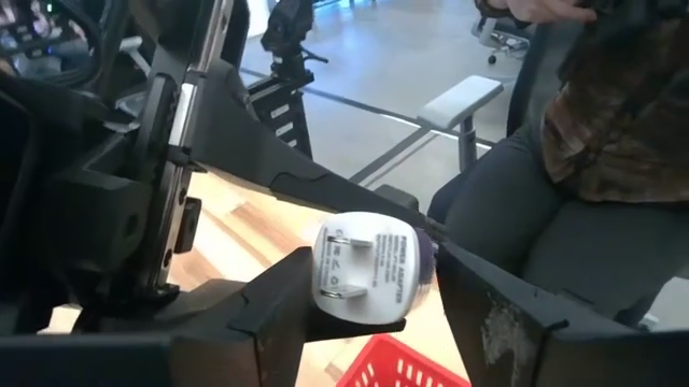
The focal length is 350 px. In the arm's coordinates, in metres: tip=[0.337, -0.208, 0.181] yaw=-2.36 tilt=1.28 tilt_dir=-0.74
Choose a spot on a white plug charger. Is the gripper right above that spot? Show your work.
White plug charger: pixel (370, 268)
Where the gripper would land: (379, 257)
Error right in the picture: about -0.002 m
Error up in the picture: about -0.015 m
Picture right, in the arm's axes = (cos(yaw), sin(yaw)) = (cos(-2.36), sin(-2.36)) = (-0.710, -0.704)
Picture up, in the arm's axes = (-sin(yaw), cos(yaw)) = (0.704, -0.710)
Move = error right * picture right + error up * picture up = -0.002 * (-0.710, -0.704) + (-0.015) * (0.704, -0.710) = (-0.009, 0.012) m
Target = tip + move = (0.337, -0.208) + (-0.009, 0.012) = (0.328, -0.196) m
Distance to move = sqrt((-0.009)^2 + 0.012^2) = 0.015 m
Lined up (within 0.02 m)? 0.015 < 0.02, so yes
